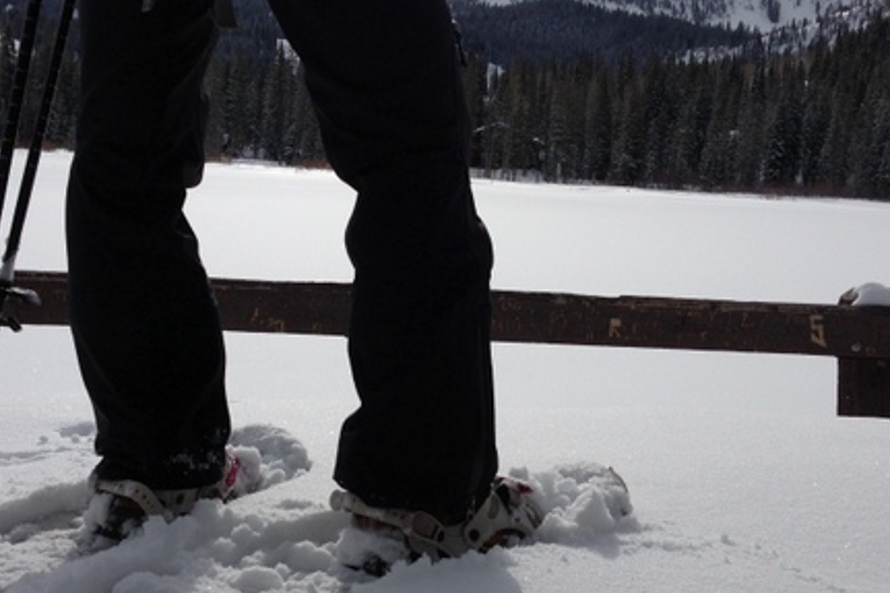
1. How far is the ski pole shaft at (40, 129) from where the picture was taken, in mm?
1743 millimeters.
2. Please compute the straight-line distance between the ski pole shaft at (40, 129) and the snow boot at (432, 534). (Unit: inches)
They're about 35.3 inches apart.
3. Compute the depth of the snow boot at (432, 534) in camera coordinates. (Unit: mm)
It's 1386 millimeters away.
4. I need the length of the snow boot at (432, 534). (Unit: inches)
About 10.1 inches, I think.
